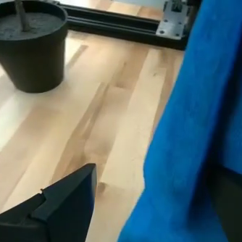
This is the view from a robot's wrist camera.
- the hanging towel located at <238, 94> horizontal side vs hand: right
